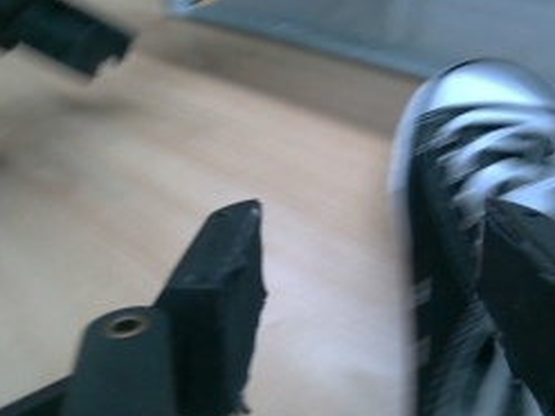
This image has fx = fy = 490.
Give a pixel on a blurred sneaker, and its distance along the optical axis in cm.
<517, 142>, 18 cm
